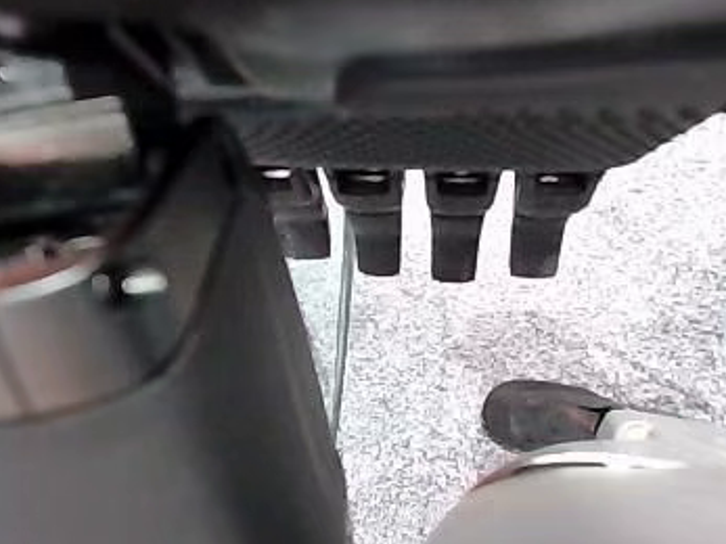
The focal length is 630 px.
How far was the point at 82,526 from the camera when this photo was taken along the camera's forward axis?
2.43 inches

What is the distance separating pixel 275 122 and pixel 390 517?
0.59 meters

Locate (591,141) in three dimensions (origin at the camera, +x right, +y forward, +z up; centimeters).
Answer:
(2.9, 7.9, 1.6)

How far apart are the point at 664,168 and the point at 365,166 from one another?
57.4 cm

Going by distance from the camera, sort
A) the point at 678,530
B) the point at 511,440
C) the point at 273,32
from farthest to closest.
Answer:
the point at 511,440 → the point at 678,530 → the point at 273,32

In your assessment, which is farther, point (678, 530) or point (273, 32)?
point (678, 530)

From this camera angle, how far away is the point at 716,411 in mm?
528

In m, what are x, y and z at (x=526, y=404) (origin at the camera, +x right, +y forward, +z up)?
(0.148, 0.557, -0.120)

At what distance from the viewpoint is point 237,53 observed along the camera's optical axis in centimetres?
5.6

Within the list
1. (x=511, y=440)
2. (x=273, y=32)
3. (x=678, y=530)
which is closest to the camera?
(x=273, y=32)

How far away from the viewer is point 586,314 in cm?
58.0

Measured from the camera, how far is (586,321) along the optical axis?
0.58 meters

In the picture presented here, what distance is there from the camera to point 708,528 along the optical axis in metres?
0.12

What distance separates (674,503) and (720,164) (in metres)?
0.54

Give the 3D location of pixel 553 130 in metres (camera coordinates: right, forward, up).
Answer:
(0.023, 0.077, 0.017)

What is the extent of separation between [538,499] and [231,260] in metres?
0.10

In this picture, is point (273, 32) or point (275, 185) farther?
point (275, 185)

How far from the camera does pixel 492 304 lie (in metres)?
0.61

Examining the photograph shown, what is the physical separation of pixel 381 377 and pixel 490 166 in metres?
0.56

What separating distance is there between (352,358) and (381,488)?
13.4 centimetres

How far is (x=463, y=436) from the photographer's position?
59.8 centimetres

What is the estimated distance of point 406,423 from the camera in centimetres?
61.9

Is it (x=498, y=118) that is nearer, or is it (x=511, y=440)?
(x=498, y=118)
